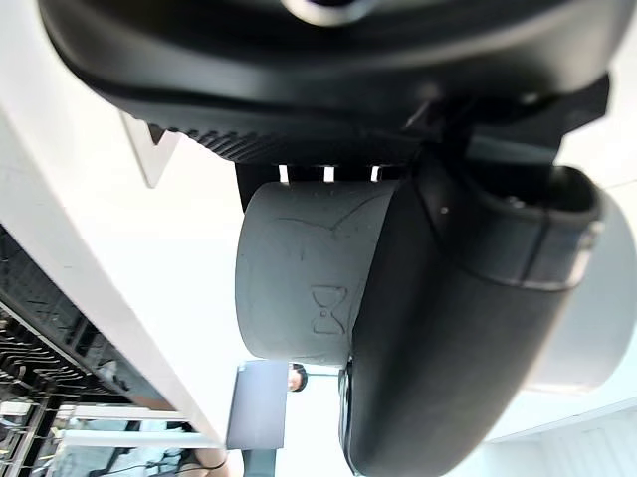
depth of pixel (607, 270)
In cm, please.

About 7.4 centimetres

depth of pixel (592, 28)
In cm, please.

About 3.8 centimetres

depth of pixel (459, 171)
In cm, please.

About 4.4 centimetres

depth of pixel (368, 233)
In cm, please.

About 8.3 centimetres

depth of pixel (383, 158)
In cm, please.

About 7.4 centimetres

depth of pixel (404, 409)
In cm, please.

About 5.9 centimetres

